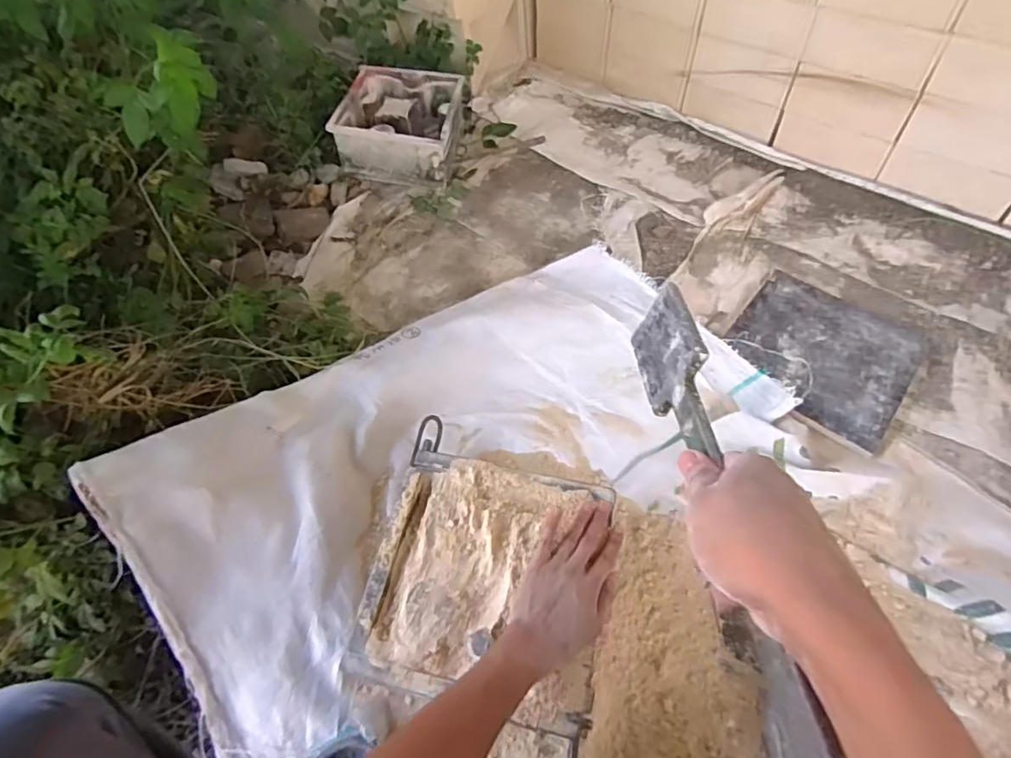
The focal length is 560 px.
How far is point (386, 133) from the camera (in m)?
1.14
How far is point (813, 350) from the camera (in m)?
0.86
